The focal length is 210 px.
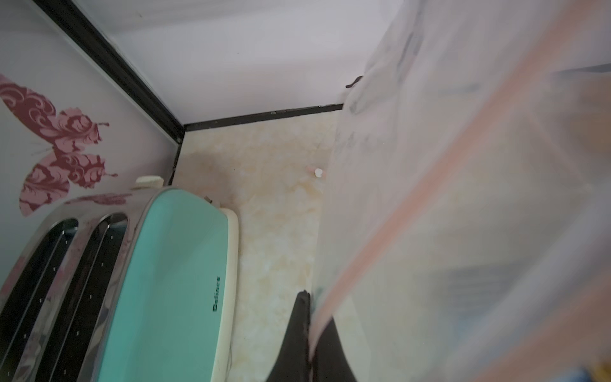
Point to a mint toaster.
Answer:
(165,280)

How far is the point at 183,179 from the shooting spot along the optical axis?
484mm

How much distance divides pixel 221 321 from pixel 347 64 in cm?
51.1

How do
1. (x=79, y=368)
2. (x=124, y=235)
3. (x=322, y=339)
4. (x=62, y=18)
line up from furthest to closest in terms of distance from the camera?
(x=62, y=18) → (x=124, y=235) → (x=79, y=368) → (x=322, y=339)

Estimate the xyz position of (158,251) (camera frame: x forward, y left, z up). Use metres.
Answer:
(0.226, 0.158, -0.067)

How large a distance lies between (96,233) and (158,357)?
0.451ft

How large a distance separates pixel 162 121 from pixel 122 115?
0.280 ft

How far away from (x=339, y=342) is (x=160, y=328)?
236mm

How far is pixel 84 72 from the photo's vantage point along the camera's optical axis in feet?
1.22

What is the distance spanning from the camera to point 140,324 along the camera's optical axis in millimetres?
197

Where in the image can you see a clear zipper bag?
[462,199]

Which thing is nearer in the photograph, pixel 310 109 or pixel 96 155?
pixel 96 155

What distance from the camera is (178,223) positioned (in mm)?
258

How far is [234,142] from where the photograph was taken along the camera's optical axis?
0.52 metres

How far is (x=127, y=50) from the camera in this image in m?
0.41

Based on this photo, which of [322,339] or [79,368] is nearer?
[322,339]

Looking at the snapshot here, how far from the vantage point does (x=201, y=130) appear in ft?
1.79

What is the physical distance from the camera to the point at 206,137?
1.756 ft

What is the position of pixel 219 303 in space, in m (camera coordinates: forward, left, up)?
(0.317, 0.132, -0.168)
